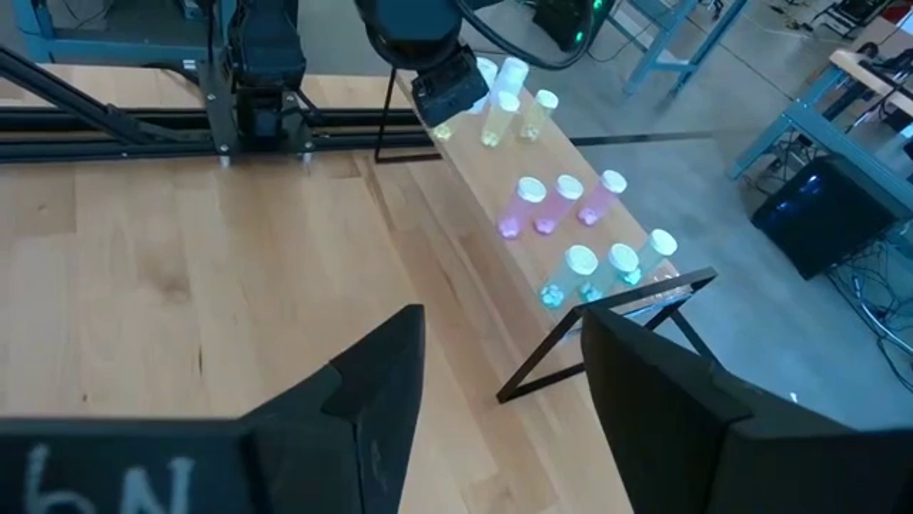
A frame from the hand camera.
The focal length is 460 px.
Which sideways move, left or right, gets the gripper away from the pale yellow bottle at (505, 107)? Left
Is the pink bottle at (614, 184) located right or left of the gripper in the camera view? Right
Would the fingertips end up short of the pink bottle at (614, 184) if the gripper moved forward exactly 50 cm? No
Should the gripper move up or down in the image if it needs to get away from the pale yellow bottle at (505, 107)? Down
